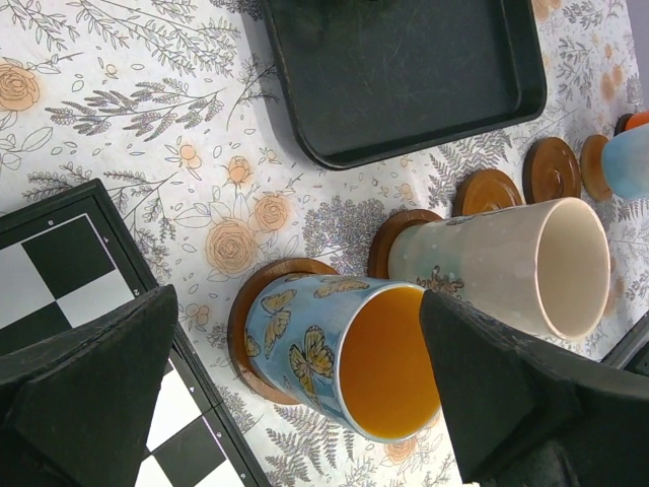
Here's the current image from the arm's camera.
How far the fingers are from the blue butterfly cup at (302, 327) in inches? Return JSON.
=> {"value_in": 3.7}
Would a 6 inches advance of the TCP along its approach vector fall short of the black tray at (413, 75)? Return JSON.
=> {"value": true}
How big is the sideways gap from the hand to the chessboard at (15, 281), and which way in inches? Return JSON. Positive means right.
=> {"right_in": -5.9}
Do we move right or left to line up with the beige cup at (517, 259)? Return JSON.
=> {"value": "right"}
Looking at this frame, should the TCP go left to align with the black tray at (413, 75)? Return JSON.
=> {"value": false}
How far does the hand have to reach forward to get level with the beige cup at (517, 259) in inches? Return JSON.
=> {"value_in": 3.3}
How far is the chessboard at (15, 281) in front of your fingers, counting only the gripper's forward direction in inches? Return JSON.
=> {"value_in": 2.0}
